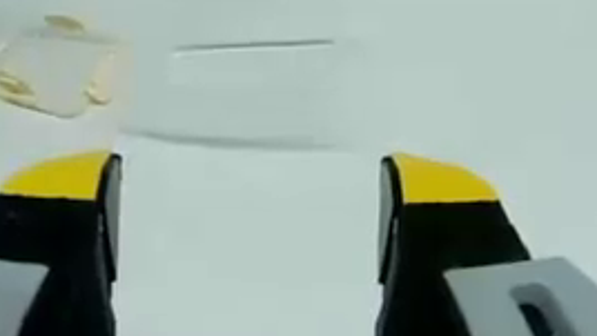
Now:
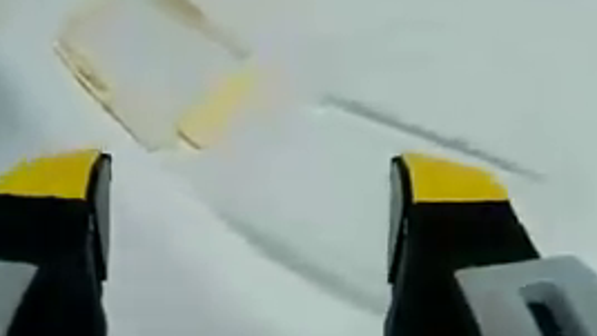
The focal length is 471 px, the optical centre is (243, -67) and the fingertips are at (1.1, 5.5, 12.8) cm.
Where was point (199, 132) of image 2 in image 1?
[104, 93]
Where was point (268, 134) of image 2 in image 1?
[152, 79]
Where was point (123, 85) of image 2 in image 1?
[41, 88]
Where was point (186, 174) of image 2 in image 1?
[103, 121]
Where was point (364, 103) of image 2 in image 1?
[212, 41]
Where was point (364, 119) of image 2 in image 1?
[213, 49]
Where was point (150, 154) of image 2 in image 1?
[72, 120]
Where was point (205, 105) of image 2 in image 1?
[103, 78]
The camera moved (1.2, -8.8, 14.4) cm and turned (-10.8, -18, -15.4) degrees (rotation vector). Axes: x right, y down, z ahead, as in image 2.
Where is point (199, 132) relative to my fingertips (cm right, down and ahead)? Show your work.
Match in image 1: (104, 93)
Lens distortion: large, but it mostly cancels out here
Without the rotation = (104, 93) rotated by (10.8, 18, 15.4) degrees = (234, -26)
Shift in y = -26 - 132 = -158 px
Pixels from centre = -26 - (-67) = 41 px
Depth = (focal length · move down - pixels from centre · move ahead) / shift = (471 · (-8.8) - 41 · 14.4) / (-158) = (-4144.8 - 590.4) / (-158) = -4735.2 / (-158) = 30.0 cm
Right of the camera ≈ -3.0 cm
Down from the camera ≈ 13.6 cm
Offset = (right, down, depth) - fingertips = (-3.0, 13.6, 30.0) - (1.1, 5.5, 12.8) = (-4.1, 8.1, 17.2) cm
Is that point where the fingertips would close? no
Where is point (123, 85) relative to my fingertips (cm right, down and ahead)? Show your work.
Match in image 1: (41, 88)
Lens distortion: large, but it mostly cancels out here
Without the rotation = (41, 88) rotated by (10.8, 18, 15.4) degrees = (184, -47)
Shift in y = -47 - 85 = -132 px
Pixels from centre = -47 - (-67) = 20 px
Depth = (focal length · move down - pixels from centre · move ahead) / shift = (471 · (-8.8) - 20 · 14.4) / (-132) = (-4144.8 - 288) / (-132) = -4432.8 / (-132) = 33.6 cm
Right of the camera ≈ -9.1 cm
Down from the camera ≈ 11.6 cm
Offset = (right, down, depth) - fingertips = (-9.1, 11.6, 33.6) - (1.1, 5.5, 12.8) = (-10.2, 6.1, 20.8) cm
Is that point where the fingertips would close? no
